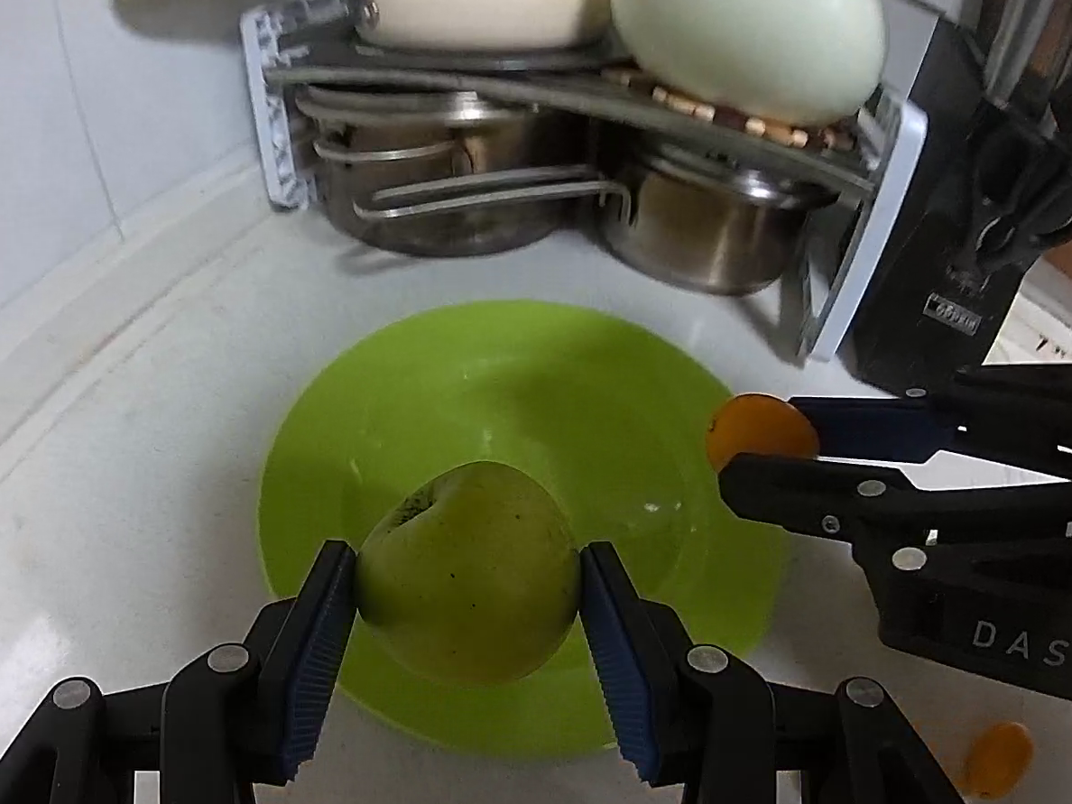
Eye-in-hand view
> open gripper how much for the green apple? (in centimetres)
Roughly 4.5 centimetres
> Let me check the distance from the green apple at 470,571 to the orange fruit at 761,424. (in centimetres)
Roughly 9.8 centimetres
> Tell me the distance from the viewpoint to the green plate. (in centimetres)
Roughly 26.9 centimetres
> camera to the orange fruit at 761,424 distance pls
(in centimetres)
Roughly 14.3 centimetres
